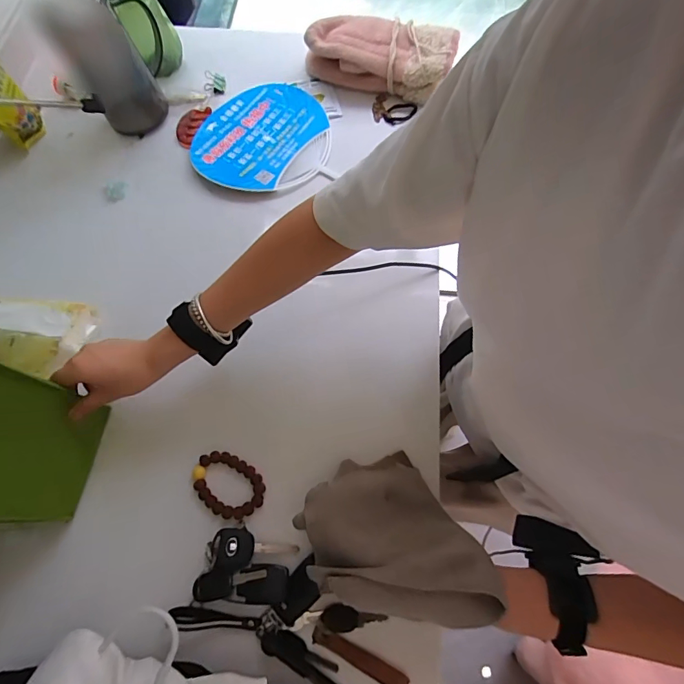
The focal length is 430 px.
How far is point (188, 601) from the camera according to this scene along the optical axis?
0.46 metres

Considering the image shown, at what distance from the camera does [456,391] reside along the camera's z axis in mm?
593

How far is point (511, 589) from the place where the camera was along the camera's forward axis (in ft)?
1.21

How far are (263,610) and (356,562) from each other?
0.14 meters

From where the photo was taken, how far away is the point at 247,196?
62.7cm

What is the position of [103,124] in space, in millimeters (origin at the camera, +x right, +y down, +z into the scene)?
(-370, -337, 656)

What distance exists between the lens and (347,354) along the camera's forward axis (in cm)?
57.2

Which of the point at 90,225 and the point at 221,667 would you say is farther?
the point at 90,225

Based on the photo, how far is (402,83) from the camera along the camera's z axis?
2.174 ft

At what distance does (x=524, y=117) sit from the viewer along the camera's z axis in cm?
22.4

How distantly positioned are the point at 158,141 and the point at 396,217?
1.715 ft

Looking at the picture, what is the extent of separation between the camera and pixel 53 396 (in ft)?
1.39

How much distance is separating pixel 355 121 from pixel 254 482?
0.57 metres

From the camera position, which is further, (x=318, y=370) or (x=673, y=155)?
(x=318, y=370)

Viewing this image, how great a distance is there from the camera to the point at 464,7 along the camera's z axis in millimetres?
2181

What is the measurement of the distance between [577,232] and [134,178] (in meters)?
0.62

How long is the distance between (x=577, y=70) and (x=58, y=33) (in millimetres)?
673

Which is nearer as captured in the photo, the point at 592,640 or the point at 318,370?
the point at 592,640

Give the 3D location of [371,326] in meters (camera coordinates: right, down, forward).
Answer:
(0.040, -0.021, 0.574)

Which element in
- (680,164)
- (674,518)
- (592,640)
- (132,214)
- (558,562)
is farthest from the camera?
(132,214)

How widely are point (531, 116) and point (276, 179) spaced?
0.47m

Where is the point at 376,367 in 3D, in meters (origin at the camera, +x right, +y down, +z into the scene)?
(0.046, 0.033, 0.569)

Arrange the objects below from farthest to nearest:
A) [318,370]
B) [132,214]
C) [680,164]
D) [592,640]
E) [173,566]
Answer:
[132,214] → [318,370] → [173,566] → [592,640] → [680,164]
